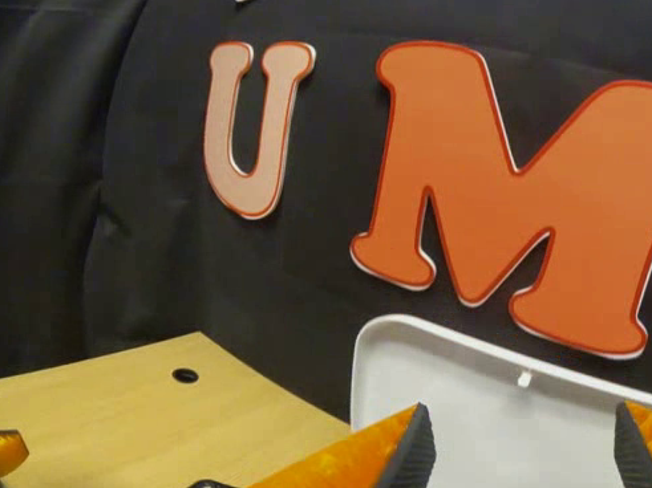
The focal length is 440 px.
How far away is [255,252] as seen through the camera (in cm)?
71.4

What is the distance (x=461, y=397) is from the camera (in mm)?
199

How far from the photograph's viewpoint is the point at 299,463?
0.113m

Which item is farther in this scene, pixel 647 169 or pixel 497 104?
pixel 497 104

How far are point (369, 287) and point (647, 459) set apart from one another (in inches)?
18.37

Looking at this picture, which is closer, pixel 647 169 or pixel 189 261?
pixel 647 169

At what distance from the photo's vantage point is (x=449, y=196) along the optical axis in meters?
0.421

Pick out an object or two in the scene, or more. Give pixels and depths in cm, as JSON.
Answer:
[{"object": "lid", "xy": [518, 403], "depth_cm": 17.6}]

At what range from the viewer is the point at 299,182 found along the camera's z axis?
23.01 inches

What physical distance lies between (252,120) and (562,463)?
2.043ft

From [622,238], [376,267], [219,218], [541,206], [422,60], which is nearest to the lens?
[622,238]

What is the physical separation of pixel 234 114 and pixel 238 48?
0.415 feet

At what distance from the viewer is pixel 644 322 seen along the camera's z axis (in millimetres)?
310

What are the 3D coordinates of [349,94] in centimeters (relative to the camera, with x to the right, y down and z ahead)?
(1.7, -19.9, 48.5)

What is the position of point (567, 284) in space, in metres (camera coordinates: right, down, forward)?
(0.227, 0.047, 0.355)

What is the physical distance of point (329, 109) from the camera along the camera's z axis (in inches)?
20.20

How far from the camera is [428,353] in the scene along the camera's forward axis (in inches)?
8.06

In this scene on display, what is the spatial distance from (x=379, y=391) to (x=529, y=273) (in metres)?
0.231
